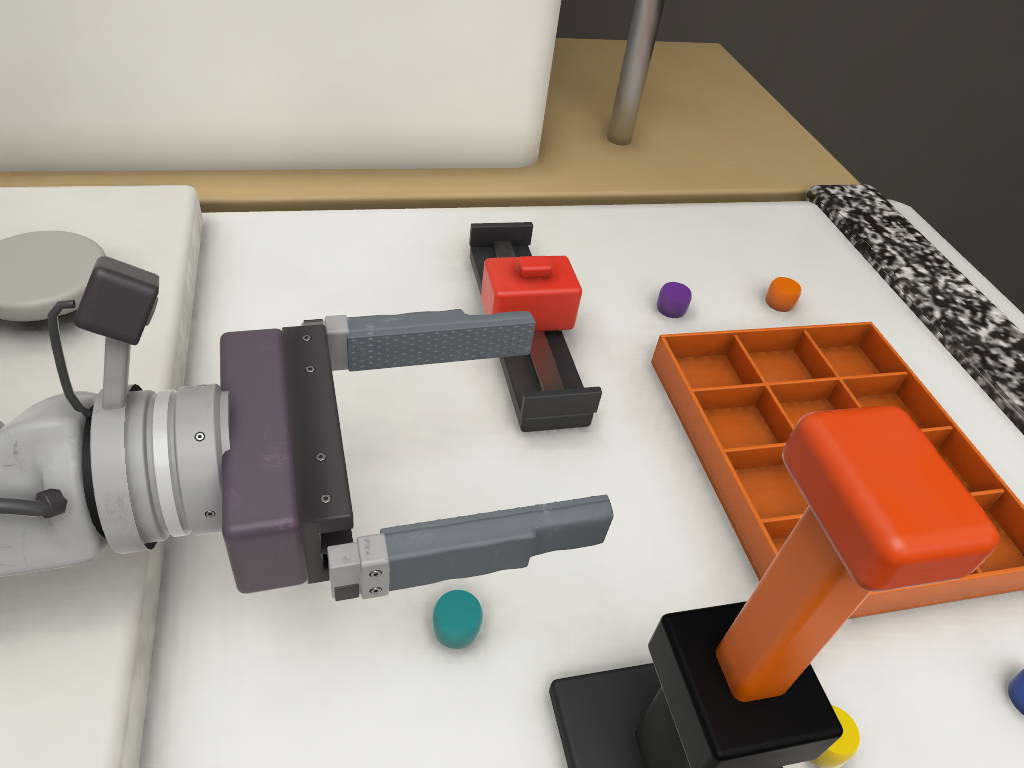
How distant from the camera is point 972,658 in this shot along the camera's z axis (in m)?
0.424

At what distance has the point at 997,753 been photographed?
1.268ft

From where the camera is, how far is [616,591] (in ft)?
1.406

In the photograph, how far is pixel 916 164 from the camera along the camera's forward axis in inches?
63.84

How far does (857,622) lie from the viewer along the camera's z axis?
0.432 meters

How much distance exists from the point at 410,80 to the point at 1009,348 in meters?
0.556

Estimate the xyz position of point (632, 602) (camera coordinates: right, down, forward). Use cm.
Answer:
(6.8, 12.3, 42.5)

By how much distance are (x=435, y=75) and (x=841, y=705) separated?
1.897 feet

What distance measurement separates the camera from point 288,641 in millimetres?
387

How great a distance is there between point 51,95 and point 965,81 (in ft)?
5.219

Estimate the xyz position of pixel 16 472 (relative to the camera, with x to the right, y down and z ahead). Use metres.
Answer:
(-0.186, 0.033, 0.283)

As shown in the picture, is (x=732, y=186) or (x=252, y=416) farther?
(x=732, y=186)

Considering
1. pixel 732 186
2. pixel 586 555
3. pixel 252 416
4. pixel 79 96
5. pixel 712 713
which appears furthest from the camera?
pixel 732 186

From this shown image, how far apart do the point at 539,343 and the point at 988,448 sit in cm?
33.3

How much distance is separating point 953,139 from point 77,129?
1639 mm

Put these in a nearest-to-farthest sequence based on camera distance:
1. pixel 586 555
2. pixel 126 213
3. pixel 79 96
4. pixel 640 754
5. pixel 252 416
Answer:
pixel 252 416
pixel 640 754
pixel 586 555
pixel 126 213
pixel 79 96

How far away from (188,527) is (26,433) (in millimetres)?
69

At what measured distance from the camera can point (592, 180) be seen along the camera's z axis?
2.492ft

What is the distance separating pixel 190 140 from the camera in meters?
0.671

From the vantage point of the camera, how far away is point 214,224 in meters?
0.635

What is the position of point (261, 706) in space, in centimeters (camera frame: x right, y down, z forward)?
(-12.0, 15.4, 36.2)

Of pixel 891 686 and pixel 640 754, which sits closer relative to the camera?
pixel 640 754
